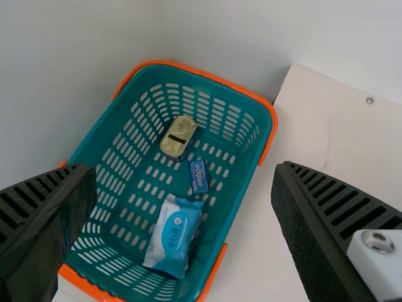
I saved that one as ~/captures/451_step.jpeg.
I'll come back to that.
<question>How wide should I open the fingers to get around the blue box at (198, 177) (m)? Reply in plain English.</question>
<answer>The physical width of the blue box at (198, 177) comes out to 0.035 m.</answer>
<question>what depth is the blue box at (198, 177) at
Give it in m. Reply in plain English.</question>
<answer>The blue box at (198, 177) appears at a camera distance of 0.543 m.</answer>
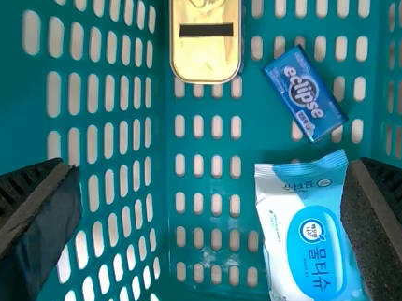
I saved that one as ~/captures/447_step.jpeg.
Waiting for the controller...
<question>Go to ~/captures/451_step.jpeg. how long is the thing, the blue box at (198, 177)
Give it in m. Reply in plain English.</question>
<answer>The object referred to as the blue box at (198, 177) is roughly 0.076 m long.</answer>
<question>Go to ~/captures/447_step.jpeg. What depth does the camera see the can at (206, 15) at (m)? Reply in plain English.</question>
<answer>As far as I can tell, the can at (206, 15) is 0.280 m from the camera.</answer>
